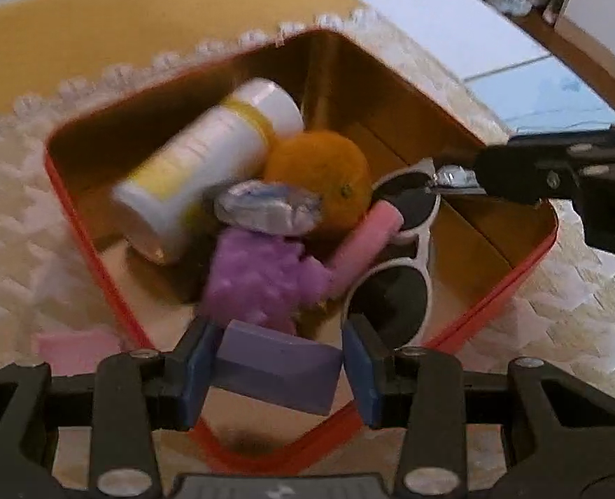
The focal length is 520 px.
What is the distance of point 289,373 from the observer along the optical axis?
0.431 ft

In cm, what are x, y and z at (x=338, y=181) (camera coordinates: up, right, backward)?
(3.0, 1.4, -23.4)

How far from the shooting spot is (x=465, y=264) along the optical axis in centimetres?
27.3

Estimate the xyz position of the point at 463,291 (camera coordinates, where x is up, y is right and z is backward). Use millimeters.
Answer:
(-23, 81, -265)

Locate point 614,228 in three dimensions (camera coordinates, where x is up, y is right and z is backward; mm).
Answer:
(3, 67, -101)

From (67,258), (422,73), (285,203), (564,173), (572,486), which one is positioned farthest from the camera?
(422,73)

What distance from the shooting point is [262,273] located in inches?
8.20

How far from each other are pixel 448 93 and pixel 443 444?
1.094 ft

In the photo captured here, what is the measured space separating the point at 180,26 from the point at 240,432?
310 mm

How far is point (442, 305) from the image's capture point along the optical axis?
26.1 cm

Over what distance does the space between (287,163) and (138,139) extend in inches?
3.35

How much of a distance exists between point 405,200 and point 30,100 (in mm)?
262

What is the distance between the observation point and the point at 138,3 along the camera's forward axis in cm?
39.5

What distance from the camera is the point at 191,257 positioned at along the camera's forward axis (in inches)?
9.90

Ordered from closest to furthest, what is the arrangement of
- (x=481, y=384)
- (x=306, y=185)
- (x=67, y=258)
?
(x=481, y=384) < (x=306, y=185) < (x=67, y=258)

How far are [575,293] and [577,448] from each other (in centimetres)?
24.0

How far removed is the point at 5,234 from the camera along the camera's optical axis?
26.0 cm

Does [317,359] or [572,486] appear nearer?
[572,486]

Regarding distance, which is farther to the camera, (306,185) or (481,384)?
(306,185)

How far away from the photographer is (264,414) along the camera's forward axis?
0.733ft

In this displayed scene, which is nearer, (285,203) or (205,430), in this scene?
(205,430)

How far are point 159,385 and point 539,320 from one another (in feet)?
0.74

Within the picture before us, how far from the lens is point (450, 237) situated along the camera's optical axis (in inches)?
11.09
